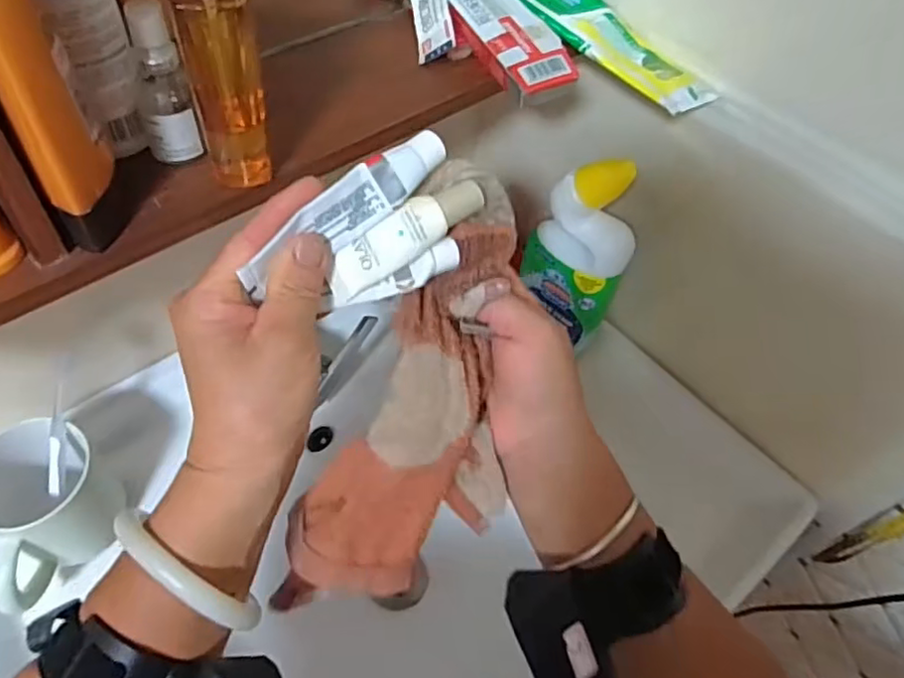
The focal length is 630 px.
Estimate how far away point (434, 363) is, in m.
0.286
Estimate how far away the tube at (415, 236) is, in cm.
30.4
